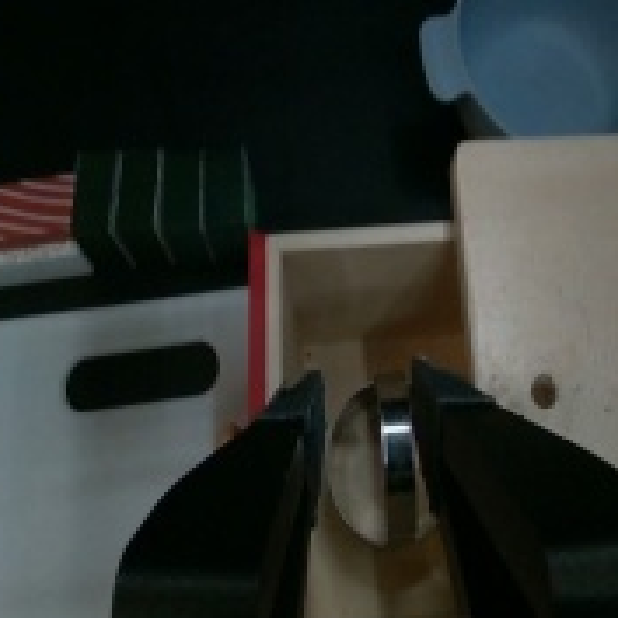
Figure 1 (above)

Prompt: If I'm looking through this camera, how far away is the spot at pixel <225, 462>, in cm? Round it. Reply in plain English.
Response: In this image, the depth of the spot at pixel <225, 462> is roughly 10 centimeters.

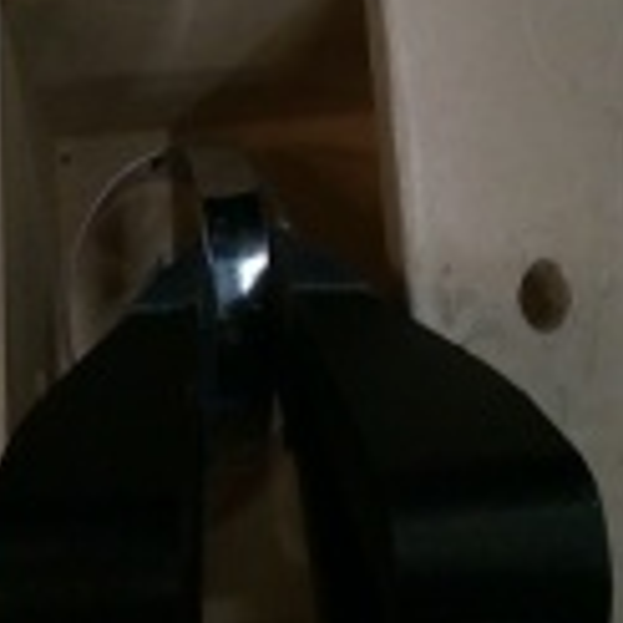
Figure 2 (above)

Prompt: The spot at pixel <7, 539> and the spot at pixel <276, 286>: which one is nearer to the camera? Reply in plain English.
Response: In the comparison between the spot at pixel <7, 539> and the spot at pixel <276, 286>, the closer to the camera is the spot at pixel <7, 539>.

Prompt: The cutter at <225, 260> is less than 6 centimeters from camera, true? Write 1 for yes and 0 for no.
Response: 0

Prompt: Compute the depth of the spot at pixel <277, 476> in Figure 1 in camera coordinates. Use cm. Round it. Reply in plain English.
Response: The spot at pixel <277, 476> in Figure 1 has a depth from the camera of 9 centimeters.

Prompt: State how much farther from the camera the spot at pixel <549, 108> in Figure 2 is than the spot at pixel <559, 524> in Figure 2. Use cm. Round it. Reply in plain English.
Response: The front-to-back separation from the spot at pixel <559, 524> in Figure 2 back to the spot at pixel <549, 108> in Figure 2 is 6 centimeters.

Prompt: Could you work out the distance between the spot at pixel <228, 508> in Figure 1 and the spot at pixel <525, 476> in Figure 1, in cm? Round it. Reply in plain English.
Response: The straight-line distance between the spot at pixel <228, 508> in Figure 1 and the spot at pixel <525, 476> in Figure 1 is 5 centimeters.

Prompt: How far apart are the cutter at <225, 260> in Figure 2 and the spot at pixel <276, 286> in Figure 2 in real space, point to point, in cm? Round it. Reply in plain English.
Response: The direct distance between the cutter at <225, 260> in Figure 2 and the spot at pixel <276, 286> in Figure 2 works out to 1 centimeter.

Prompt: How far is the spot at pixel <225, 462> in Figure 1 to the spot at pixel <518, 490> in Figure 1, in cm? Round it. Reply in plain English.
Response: The spot at pixel <518, 490> in Figure 1 lies at a distance from the spot at pixel <225, 462> in Figure 1 of about 5 centimeters.

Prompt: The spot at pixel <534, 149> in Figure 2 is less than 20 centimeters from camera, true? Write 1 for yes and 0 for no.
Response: 1

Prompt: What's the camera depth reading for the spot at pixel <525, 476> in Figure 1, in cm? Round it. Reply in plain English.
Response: The estimated depth of the spot at pixel <525, 476> in Figure 1 from the camera is 8 centimeters.

